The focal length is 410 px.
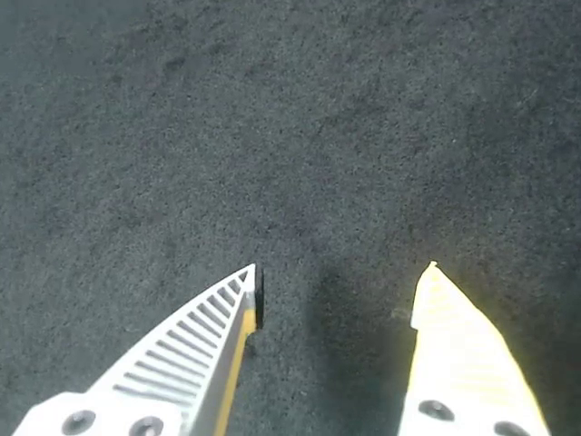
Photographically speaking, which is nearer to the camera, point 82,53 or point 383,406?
point 383,406

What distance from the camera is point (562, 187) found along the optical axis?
0.451 ft

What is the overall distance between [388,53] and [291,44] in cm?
3.7

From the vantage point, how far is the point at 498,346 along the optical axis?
92mm

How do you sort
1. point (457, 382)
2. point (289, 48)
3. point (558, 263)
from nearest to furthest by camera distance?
point (457, 382)
point (558, 263)
point (289, 48)

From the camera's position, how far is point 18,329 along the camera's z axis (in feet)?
0.54

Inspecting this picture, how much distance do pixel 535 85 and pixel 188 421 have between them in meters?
0.15

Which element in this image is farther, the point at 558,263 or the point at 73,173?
the point at 73,173

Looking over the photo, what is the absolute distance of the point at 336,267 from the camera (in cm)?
14.6

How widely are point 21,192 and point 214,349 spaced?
0.13 m

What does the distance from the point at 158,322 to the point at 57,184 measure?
0.233ft

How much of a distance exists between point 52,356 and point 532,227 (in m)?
0.18

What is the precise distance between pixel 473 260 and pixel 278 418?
0.09 m

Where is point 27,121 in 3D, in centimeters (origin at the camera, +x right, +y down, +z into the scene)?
(-10.7, -3.9, 17.6)

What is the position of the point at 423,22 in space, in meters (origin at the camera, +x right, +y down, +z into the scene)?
(0.052, -0.070, 0.153)

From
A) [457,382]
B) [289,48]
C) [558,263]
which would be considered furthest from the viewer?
[289,48]

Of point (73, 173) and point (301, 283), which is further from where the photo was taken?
point (73, 173)

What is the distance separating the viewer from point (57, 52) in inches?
7.00

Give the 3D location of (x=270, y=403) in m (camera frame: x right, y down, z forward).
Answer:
(-0.003, 0.066, 0.144)

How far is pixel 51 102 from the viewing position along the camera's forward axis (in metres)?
0.17

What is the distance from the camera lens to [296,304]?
14.7 cm

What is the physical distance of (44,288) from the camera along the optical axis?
6.47 inches

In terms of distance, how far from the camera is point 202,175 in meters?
0.16
